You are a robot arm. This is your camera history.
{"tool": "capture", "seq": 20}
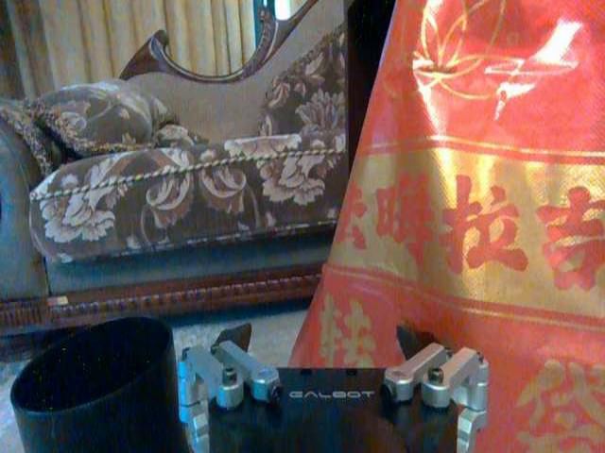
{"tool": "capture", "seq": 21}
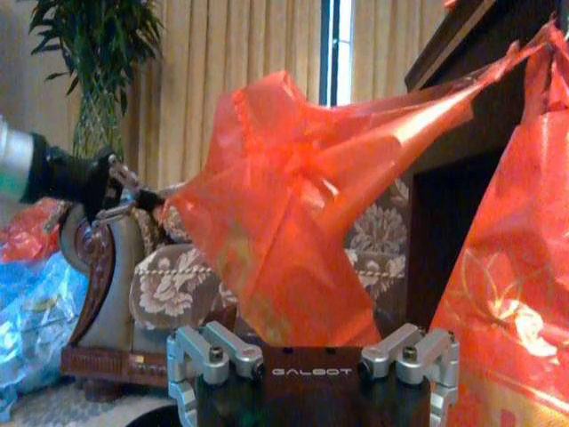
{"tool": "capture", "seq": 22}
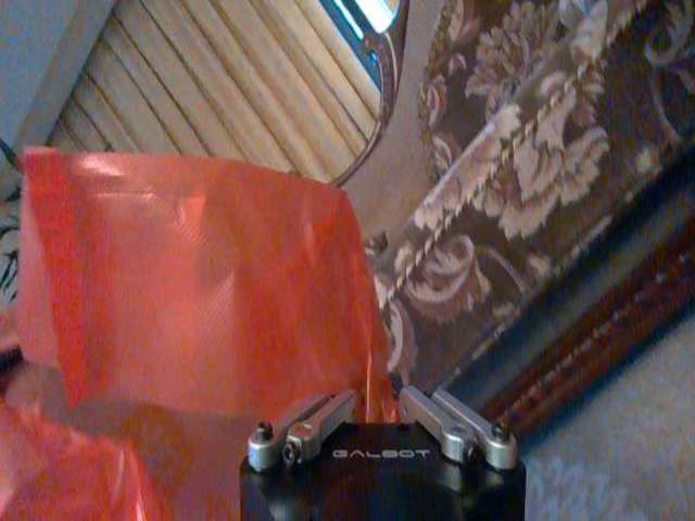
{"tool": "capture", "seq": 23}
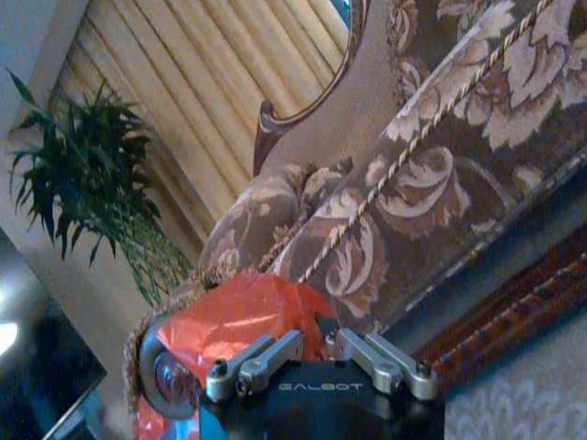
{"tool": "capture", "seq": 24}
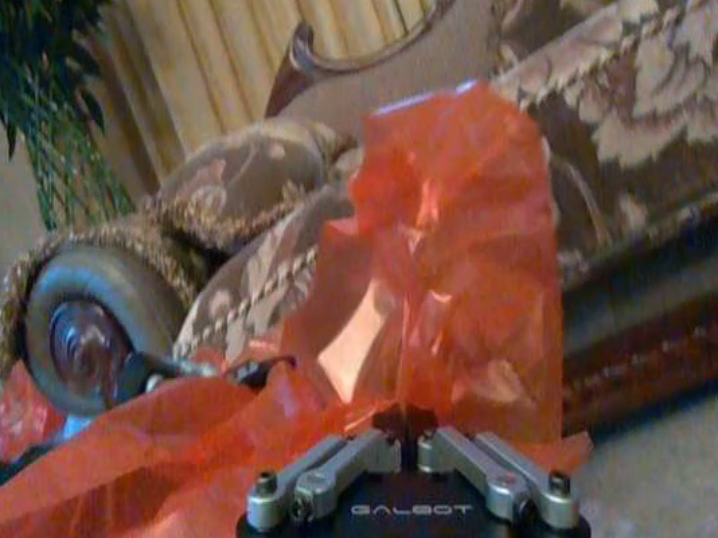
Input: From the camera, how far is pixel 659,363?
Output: about 0.592 meters
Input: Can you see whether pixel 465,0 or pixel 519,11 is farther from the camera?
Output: pixel 465,0
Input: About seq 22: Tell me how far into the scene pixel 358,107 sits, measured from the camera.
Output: about 2.113 meters
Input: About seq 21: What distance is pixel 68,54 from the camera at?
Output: about 1.834 meters
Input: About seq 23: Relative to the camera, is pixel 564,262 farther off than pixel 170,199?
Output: no
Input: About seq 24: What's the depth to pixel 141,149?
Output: about 2.298 meters
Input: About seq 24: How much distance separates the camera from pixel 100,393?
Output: about 0.780 meters
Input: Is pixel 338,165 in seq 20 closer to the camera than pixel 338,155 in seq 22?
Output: yes
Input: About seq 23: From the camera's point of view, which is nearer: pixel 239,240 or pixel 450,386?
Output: pixel 450,386
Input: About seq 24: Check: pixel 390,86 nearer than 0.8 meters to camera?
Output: no
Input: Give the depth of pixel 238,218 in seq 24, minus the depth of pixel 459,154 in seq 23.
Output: 0.264 meters
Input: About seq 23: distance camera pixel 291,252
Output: about 0.661 meters
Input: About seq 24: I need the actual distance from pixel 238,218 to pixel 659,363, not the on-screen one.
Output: about 0.662 meters
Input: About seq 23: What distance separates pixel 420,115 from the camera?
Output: about 0.525 meters
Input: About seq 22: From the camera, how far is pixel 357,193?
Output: about 1.569 meters
